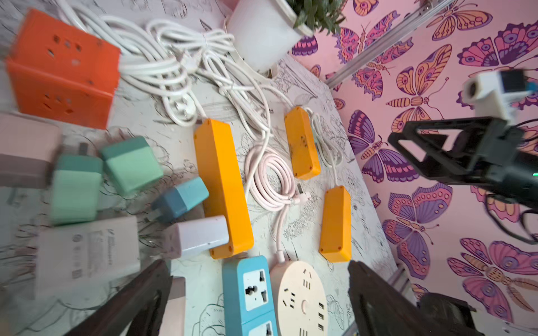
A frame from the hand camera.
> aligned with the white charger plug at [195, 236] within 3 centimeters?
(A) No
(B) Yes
A
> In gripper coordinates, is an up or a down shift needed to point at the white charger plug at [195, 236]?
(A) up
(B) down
B
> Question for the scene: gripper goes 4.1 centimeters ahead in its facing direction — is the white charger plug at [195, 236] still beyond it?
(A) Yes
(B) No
A
